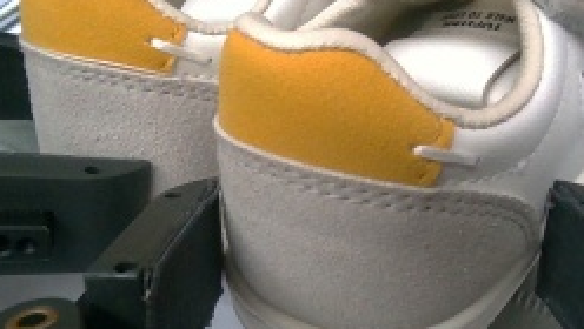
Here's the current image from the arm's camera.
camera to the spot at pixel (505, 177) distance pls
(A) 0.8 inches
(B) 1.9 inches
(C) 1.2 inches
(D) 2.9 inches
(D)
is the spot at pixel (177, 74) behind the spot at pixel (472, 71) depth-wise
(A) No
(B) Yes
(B)
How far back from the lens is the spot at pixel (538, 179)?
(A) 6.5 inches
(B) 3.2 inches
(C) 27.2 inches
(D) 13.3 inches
(B)
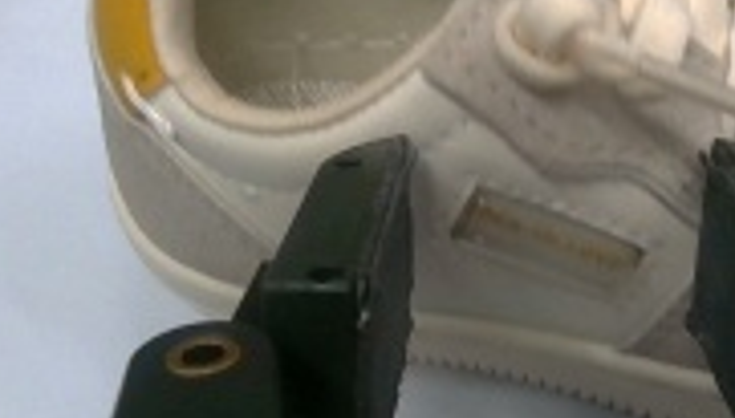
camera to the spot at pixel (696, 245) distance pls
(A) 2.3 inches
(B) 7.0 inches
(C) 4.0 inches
(C)
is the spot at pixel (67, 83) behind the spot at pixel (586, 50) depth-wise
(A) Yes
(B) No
(A)
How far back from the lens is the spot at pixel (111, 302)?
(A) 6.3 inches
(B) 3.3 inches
(A)
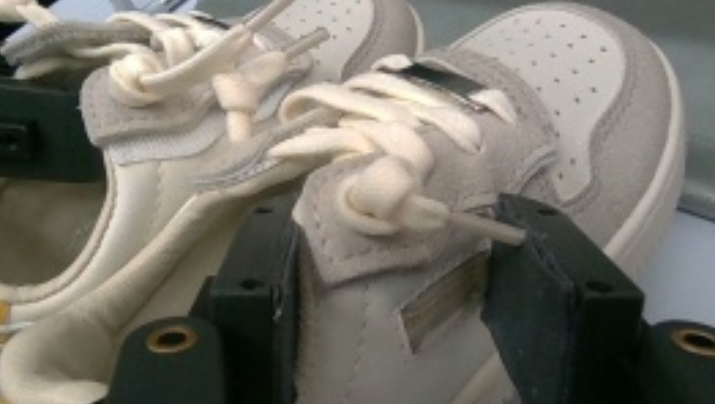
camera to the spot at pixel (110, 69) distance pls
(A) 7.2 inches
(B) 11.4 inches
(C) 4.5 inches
(C)
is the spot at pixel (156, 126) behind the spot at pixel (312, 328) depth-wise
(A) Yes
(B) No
(A)
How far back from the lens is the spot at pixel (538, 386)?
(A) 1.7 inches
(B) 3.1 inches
(B)
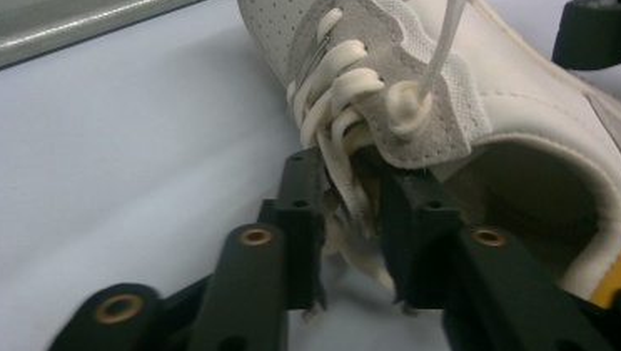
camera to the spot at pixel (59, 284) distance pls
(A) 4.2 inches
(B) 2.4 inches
(A)
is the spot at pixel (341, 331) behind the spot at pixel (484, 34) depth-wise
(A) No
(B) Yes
(B)
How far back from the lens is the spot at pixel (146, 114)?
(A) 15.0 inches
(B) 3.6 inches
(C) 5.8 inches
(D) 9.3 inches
(C)
